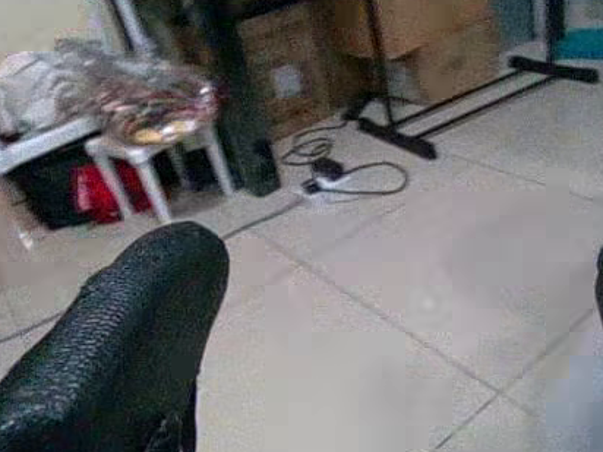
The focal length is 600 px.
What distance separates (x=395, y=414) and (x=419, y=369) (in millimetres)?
95

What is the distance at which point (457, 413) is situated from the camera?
89.1cm

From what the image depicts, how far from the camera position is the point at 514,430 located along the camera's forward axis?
33.01 inches

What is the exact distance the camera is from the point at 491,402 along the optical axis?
2.915 ft

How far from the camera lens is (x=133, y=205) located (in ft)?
5.67

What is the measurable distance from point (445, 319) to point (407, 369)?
130 millimetres

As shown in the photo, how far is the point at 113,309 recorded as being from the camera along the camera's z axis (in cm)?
7.3

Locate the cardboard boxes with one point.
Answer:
[432,3]

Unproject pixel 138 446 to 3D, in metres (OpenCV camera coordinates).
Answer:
(-0.018, 0.025, 0.069)

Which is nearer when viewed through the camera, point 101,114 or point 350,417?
point 350,417

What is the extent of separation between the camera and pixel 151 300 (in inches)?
3.00

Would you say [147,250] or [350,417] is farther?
[350,417]

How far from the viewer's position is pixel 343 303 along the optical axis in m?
1.17

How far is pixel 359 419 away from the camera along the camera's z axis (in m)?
0.93

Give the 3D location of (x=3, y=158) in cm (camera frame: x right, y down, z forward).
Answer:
(-78.0, -17.9, 166.0)

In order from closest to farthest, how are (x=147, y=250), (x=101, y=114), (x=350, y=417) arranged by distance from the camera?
(x=147, y=250)
(x=350, y=417)
(x=101, y=114)

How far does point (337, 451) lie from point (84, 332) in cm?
89.2

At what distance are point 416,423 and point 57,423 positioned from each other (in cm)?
90.0
